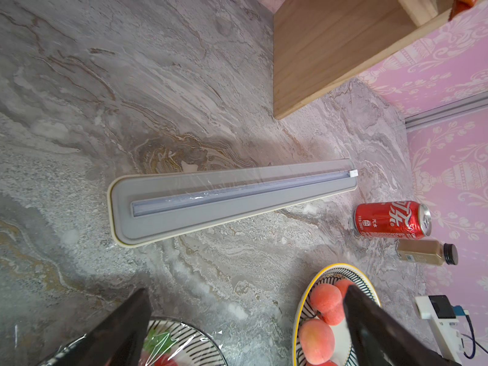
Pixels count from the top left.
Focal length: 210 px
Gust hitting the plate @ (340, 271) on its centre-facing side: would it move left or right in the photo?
right
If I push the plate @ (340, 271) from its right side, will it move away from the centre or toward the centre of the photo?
toward the centre
